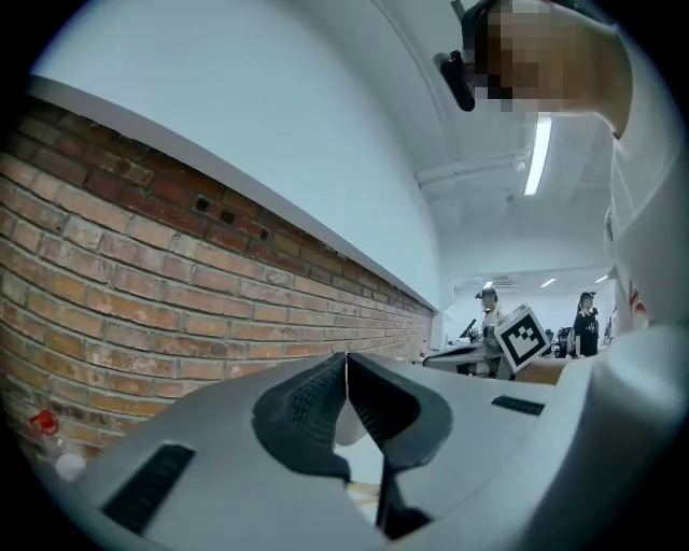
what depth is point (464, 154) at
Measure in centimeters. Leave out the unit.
148.4
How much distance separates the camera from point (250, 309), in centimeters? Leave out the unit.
42.4
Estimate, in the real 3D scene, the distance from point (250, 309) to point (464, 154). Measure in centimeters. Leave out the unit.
263.3
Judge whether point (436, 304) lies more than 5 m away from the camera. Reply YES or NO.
NO
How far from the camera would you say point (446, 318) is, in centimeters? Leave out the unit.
265.0
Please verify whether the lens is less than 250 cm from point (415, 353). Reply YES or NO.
YES
